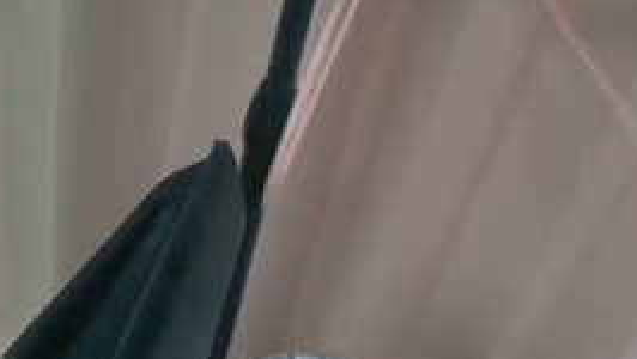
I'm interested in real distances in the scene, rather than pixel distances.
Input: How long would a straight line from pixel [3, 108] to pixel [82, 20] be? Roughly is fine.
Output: 0.15 metres
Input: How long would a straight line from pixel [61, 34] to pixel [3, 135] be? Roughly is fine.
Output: 0.16 metres
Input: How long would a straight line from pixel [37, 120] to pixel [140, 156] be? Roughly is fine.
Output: 0.11 metres
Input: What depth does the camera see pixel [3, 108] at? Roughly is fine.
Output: 0.92 metres
